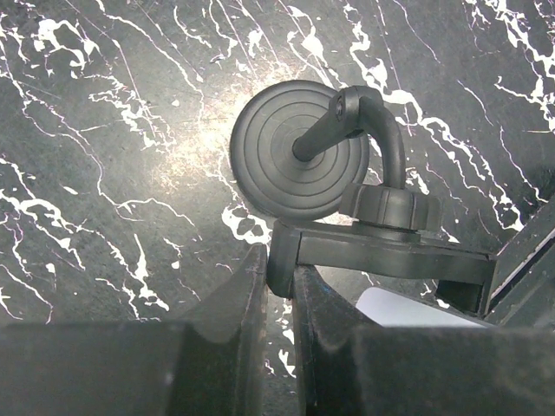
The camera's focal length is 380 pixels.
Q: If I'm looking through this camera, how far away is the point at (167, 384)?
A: It's about 30 mm away.
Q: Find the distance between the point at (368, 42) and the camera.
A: Roughly 320 mm.
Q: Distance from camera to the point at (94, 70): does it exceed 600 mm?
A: Nope.
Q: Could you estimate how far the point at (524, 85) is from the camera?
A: The depth is 347 mm.
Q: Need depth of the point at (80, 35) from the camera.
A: It's about 281 mm away.
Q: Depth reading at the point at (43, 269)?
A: About 281 mm from the camera.
